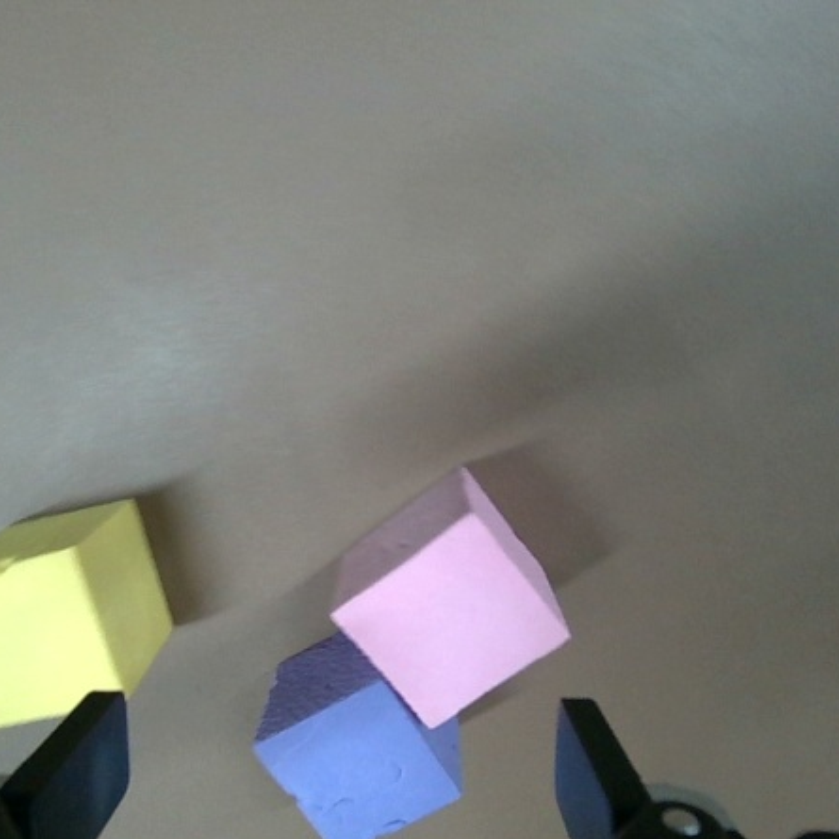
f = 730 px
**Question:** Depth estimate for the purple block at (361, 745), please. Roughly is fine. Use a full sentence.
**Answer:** The distance between the lens and the purple block at (361, 745) is 28 cm.

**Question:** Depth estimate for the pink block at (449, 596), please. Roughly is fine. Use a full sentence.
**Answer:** The distance between the lens and the pink block at (449, 596) is 26 cm.

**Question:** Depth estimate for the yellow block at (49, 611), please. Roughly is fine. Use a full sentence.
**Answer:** The distance between the lens and the yellow block at (49, 611) is 26 cm.

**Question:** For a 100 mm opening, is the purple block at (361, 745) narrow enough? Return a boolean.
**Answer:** True

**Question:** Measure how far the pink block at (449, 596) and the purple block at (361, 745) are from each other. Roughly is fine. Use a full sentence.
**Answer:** The vector from the pink block at (449, 596) to the purple block at (361, 745) has a length of 7 cm.

